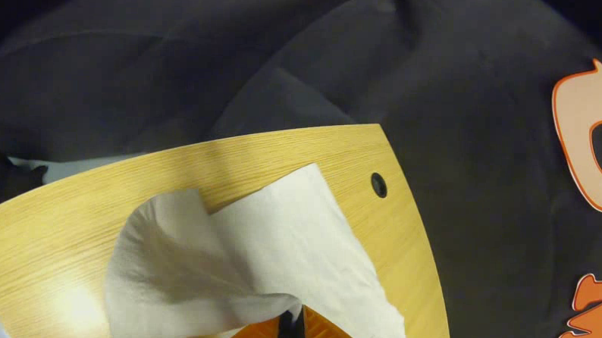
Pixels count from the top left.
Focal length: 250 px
Input: Depth of the spot at pixel <380, 104> from the viewer?
[1] 52.7 cm
[2] 21.5 cm
[3] 33.7 cm
[4] 82.6 cm
Output: [1]
Input: Which is the far one, the spot at pixel <410, 48> or the spot at pixel <387, 315>?
[1] the spot at pixel <387, 315>
[2] the spot at pixel <410, 48>
Output: [2]
Input: Tell which is farther away: the spot at pixel <327, 234> or the spot at pixel <318, 159>.
[1] the spot at pixel <318, 159>
[2] the spot at pixel <327, 234>
Output: [1]
Input: Along the viewing direction, how far away is the spot at pixel <126, 109>?
[1] 89.4 cm
[2] 179.6 cm
[3] 44.5 cm
[4] 360.8 cm
Output: [3]
Input: What depth does the camera see the spot at pixel <475, 241> at?
[1] 67.0 cm
[2] 17.2 cm
[3] 42.6 cm
[4] 27.0 cm
Output: [3]
Input: dist the spot at pixel <126, 109> to the spot at pixel <327, 234>?
[1] 53.1 cm
[2] 96.7 cm
Output: [1]
